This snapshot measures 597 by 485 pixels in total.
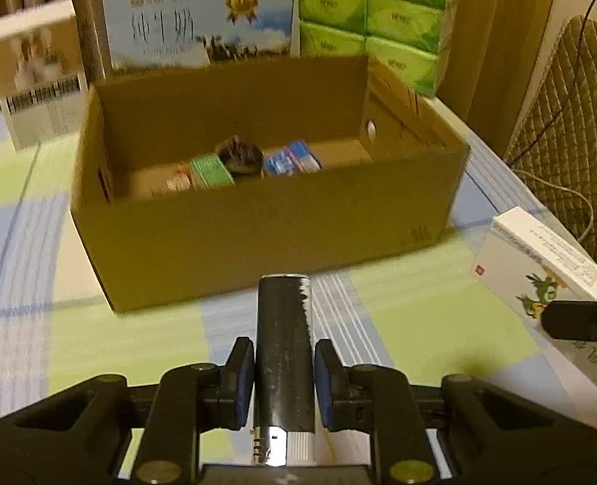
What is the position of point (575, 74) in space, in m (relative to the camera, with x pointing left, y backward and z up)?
(-0.617, -0.763, 0.372)

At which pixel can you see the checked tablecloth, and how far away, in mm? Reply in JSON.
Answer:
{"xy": [8, 246], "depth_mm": 408}

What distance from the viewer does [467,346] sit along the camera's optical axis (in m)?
0.36

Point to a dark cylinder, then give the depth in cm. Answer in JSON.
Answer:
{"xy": [285, 356], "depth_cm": 15.1}

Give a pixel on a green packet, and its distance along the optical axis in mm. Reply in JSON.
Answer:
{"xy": [211, 169], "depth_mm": 426}

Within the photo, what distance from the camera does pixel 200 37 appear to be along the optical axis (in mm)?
557

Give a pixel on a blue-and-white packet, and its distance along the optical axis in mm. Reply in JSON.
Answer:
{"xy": [295, 159], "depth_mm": 452}

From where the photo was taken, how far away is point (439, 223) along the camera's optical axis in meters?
0.42

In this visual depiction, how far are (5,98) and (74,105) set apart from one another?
106 millimetres

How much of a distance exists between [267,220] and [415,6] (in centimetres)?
47.6

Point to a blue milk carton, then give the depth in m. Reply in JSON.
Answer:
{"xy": [200, 17], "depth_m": 0.534}

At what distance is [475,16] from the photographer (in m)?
0.78

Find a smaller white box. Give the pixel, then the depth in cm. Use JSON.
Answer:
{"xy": [33, 72], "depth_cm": 46.8}

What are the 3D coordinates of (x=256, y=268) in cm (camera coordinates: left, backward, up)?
(3.6, -37.6, -2.2)

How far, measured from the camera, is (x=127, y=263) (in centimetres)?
32.2

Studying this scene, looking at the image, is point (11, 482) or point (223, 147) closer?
point (11, 482)

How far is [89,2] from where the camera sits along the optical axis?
44.98 inches

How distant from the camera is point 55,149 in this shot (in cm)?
53.6

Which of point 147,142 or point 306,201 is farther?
point 147,142

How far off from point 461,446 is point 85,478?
0.07 metres

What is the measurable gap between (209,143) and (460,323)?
0.35m

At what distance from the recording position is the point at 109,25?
0.52 metres

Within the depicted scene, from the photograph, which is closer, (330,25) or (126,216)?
(126,216)
